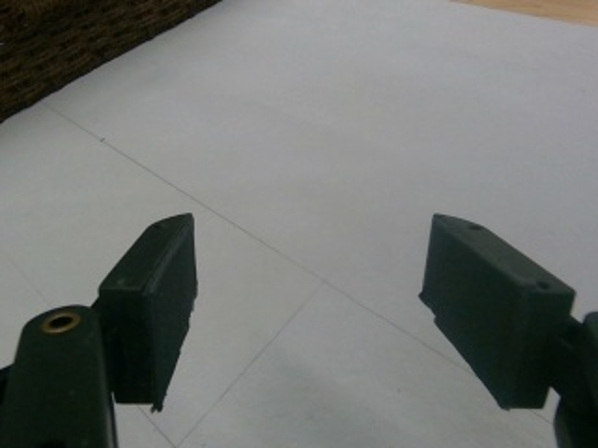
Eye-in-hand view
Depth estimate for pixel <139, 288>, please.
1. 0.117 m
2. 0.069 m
2
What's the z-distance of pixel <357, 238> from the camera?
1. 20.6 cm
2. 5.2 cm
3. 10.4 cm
1
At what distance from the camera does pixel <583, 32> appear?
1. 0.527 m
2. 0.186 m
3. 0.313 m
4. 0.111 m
3
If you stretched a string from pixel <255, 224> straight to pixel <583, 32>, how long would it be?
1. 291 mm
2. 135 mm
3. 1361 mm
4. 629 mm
1
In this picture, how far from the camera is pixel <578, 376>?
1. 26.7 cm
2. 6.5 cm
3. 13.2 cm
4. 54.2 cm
2
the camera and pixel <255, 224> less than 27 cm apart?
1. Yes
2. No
1
